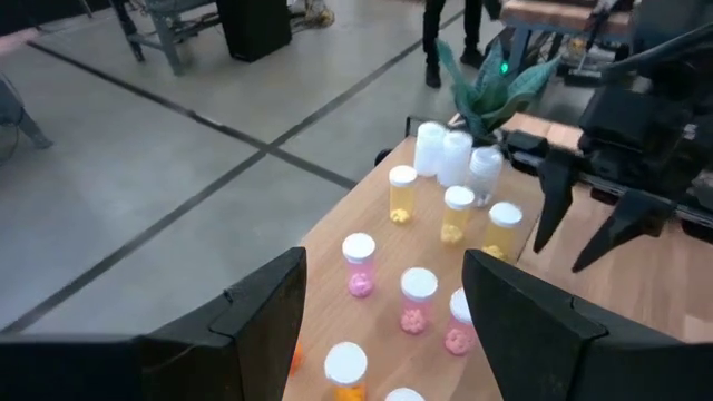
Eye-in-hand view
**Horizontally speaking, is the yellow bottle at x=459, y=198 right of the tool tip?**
Yes

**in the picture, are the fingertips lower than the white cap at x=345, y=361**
No

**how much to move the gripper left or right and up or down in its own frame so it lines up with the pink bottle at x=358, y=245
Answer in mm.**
Left: 11 millimeters and down: 77 millimeters

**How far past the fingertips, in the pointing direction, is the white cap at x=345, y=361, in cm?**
Approximately 8.3 centimeters

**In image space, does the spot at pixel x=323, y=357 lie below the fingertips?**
Yes

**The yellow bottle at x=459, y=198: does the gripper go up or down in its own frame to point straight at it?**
Down

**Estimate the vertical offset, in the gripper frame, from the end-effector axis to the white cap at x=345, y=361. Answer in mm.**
Down: 116 millimeters

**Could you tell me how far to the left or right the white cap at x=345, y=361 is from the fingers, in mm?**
Left: 19 millimeters

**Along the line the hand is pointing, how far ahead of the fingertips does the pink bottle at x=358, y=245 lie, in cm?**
Approximately 16.8 centimeters

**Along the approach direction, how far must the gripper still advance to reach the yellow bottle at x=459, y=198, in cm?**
Approximately 22.6 centimeters

